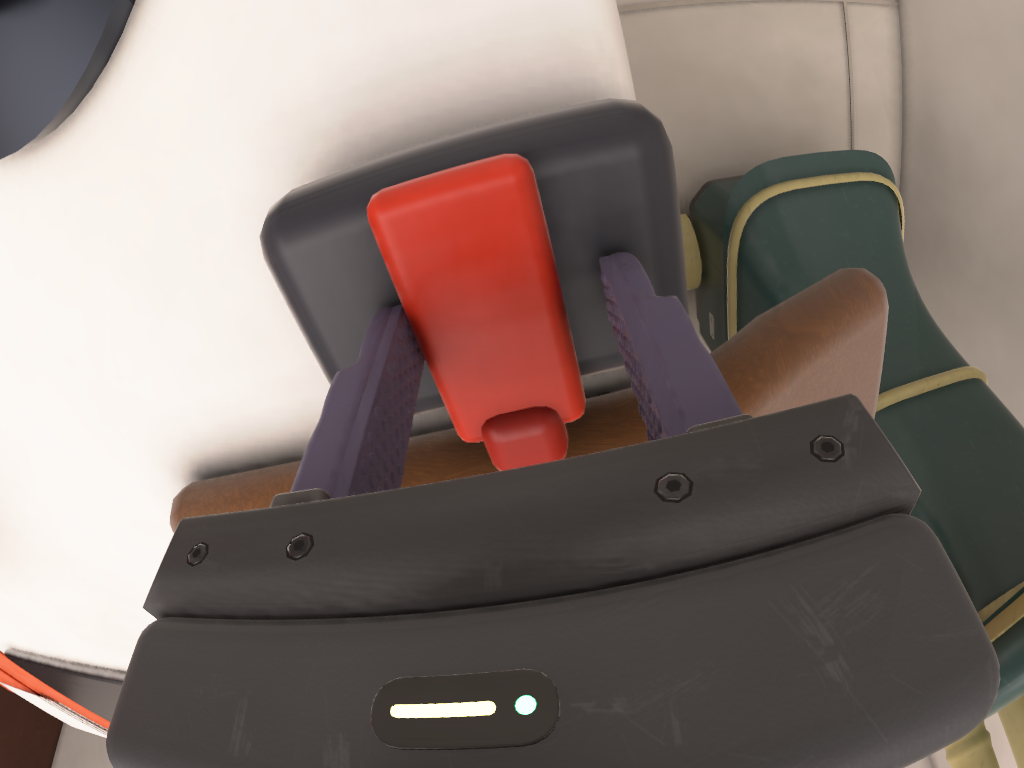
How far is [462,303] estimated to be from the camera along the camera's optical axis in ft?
0.458

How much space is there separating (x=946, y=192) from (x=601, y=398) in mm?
1051

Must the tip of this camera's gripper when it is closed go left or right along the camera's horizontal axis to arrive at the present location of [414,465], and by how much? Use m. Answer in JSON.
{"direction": "left", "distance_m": 0.042}

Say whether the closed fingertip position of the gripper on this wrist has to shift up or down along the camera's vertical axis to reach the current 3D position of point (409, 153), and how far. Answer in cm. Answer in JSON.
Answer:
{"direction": "up", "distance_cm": 4.3}

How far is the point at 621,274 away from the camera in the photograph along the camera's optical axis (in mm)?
129

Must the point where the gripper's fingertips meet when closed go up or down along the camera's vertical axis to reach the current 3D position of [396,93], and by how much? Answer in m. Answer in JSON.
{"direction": "up", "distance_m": 0.078}

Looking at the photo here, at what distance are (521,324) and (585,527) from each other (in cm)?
9.3

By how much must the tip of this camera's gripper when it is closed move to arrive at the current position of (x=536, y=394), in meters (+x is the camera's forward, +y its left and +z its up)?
(0.009, -0.009, -0.026)

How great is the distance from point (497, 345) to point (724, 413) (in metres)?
0.079

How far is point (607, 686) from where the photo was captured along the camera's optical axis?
42 millimetres

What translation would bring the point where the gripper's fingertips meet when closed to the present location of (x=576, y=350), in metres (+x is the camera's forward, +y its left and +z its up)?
(0.012, -0.022, -0.012)

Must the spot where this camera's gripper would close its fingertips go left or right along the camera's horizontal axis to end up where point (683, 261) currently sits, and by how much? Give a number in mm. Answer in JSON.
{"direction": "right", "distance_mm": 55}

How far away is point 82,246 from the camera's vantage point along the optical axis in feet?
0.576

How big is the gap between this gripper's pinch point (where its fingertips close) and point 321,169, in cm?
9.2

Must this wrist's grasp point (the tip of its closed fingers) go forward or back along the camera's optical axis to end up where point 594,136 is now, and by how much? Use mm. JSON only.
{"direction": "back", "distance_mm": 27}

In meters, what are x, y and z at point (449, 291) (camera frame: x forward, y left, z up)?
(0.137, 0.017, 0.025)

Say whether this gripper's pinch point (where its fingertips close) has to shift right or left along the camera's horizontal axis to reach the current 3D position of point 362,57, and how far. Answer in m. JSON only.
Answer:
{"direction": "left", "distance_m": 0.050}

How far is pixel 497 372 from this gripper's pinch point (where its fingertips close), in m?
0.019

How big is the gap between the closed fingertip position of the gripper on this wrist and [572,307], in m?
0.020

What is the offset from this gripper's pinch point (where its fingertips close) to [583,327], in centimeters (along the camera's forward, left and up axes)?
(0.7, -2.3, -0.5)
